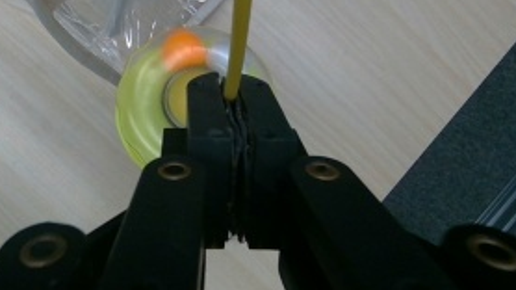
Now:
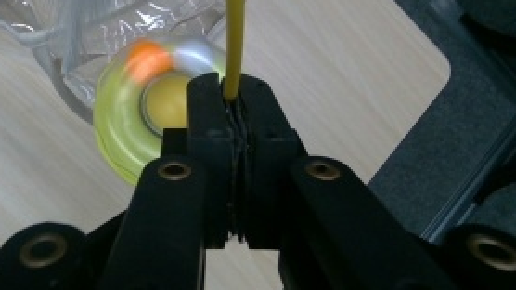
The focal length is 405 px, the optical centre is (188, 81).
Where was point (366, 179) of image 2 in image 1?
[429, 138]
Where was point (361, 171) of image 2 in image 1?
[422, 129]
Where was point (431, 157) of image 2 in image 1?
[499, 122]
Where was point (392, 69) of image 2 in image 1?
[461, 7]
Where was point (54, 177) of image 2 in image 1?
[67, 138]
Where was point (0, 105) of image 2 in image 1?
[6, 60]
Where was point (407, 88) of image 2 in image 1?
[480, 29]
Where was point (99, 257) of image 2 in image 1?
on the gripper
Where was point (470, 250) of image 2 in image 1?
on the gripper
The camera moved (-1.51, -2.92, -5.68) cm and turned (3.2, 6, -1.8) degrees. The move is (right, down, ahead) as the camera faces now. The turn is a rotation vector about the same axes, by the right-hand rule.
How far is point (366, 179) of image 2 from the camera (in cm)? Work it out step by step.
In image 1: (429, 138)
Lens distortion: small
Without the rotation = (429, 138) rotated by (-3.2, -6, 1.8) degrees = (375, 164)
Disparity in y = 164 - 179 = -15 px
Pixels from centre = 164 - 81 = 83 px
Depth = (focal length × move down - pixels from centre × move ahead) / disparity = (405 × (-2.92) - 83 × (-5.68)) / (-15) = (-1182.6 - (-471.44)) / (-15) = -711.16 / (-15) = 47.4 cm
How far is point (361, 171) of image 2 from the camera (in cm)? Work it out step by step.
In image 1: (422, 129)
Lens distortion: small
Without the rotation = (422, 129) rotated by (-3.2, -6, 1.8) degrees = (368, 155)
Disparity in y = 155 - 171 = -16 px
Pixels from centre = 155 - 81 = 74 px
Depth = (focal length × move down - pixels from centre × move ahead) / disparity = (405 × (-2.92) - 74 × (-5.68)) / (-16) = (-1182.6 - (-420.32)) / (-16) = -762.28 / (-16) = 47.6 cm
